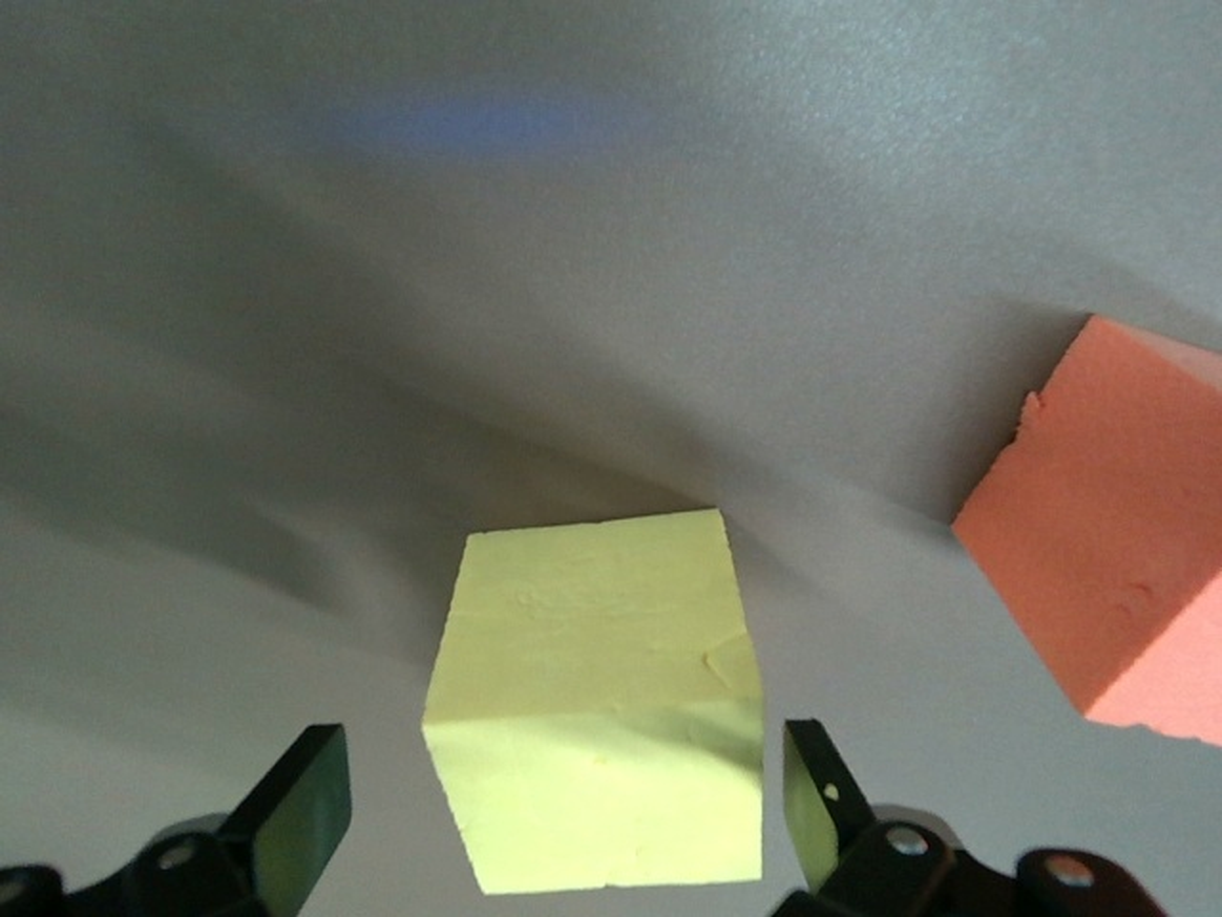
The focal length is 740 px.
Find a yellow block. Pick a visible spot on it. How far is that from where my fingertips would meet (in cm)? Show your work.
Where the fingertips would meet: pixel (566, 730), depth ≈ 16.4 cm
Yellow block: pixel (594, 698), depth ≈ 12.8 cm
Ahead = object depth - fingertip depth = 12.8 - 16.4 = -3.6 cm
Right of the fingertips ≈ 0.7 cm
Down from the fingertips ≈ -1.9 cm
Total distance = sqrt(ahead^2 + right^2 + down^2) = sqrt((-3.6)^2 + 0.7^2 + (-1.9)^2) = 4.1 cm
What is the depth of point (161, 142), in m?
0.132
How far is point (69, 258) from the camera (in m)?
0.143
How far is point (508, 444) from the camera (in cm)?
16.6
